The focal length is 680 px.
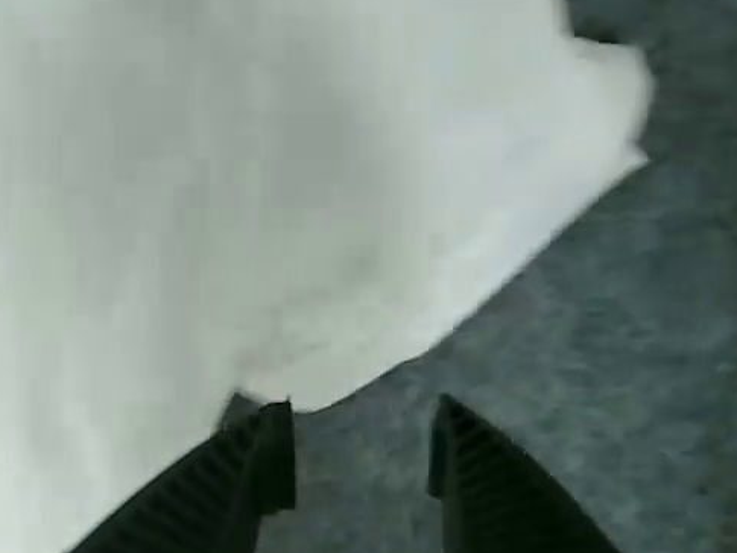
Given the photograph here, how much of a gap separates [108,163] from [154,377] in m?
0.059

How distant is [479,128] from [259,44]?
2.31 inches

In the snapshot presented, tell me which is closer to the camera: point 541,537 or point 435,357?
point 541,537

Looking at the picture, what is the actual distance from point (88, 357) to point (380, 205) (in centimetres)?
9.0

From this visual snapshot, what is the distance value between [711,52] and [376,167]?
0.083m

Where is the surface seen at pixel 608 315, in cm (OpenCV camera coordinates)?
(6.1, 1.0, 17.9)

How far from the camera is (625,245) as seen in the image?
176mm

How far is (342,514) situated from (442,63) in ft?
0.400

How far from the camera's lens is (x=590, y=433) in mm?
183

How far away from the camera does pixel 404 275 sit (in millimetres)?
179

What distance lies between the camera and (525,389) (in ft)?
0.597

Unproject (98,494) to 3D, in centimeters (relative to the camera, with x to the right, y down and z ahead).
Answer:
(-7.7, 6.2, 18.9)

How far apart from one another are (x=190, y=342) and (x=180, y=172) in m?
0.045

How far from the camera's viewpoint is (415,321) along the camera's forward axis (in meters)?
0.181

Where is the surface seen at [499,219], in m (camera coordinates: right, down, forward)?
(0.033, -0.014, 0.176)

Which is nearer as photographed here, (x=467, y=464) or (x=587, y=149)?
(x=467, y=464)

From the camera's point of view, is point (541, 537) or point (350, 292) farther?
point (350, 292)

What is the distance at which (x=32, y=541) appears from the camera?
192 millimetres

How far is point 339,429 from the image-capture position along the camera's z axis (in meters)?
0.185

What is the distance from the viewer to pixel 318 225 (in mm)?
178

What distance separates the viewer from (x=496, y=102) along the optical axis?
0.568 feet
